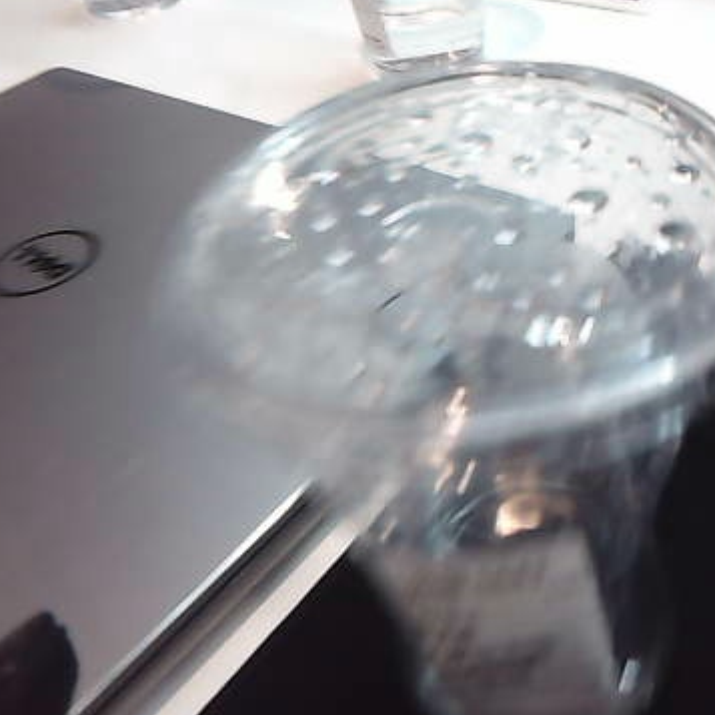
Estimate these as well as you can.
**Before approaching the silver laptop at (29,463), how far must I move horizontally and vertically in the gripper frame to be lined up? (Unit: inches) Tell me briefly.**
Move 4.9 inches left and 3.7 inches down.

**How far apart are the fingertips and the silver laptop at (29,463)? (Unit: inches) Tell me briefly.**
8.0 inches.

